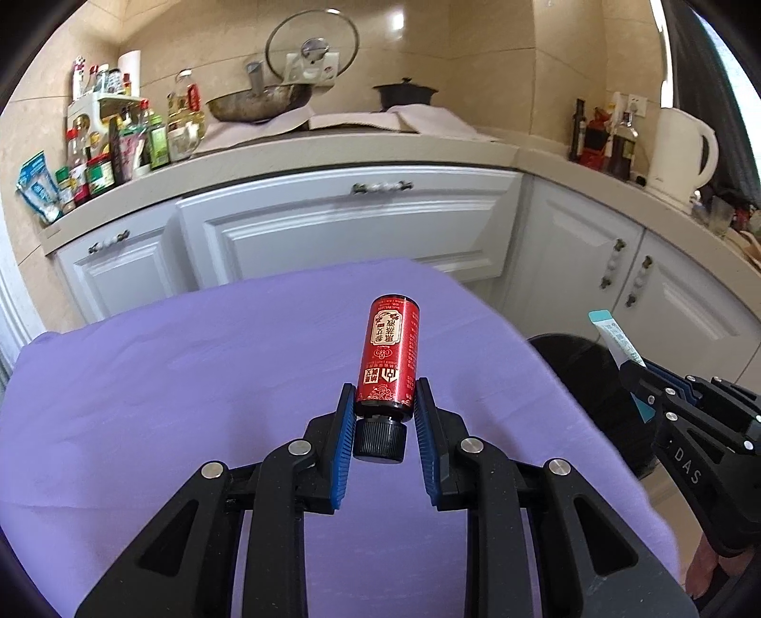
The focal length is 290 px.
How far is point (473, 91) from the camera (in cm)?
80.6
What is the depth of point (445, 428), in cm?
8.8
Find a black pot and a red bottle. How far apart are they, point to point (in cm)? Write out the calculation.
Black pot: at (405, 93), depth ≈ 66.0 cm
Red bottle: at (389, 357), depth ≈ 11.3 cm
Offset in the image plane ≈ 67.4 cm
Depth offset = 66.0 − 11.3 = 54.7 cm
Straight-line distance = √(offset in the image plane² + depth offset²) = √(67.4² + 54.7²) = 86.8 cm
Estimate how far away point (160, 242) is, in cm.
45.1
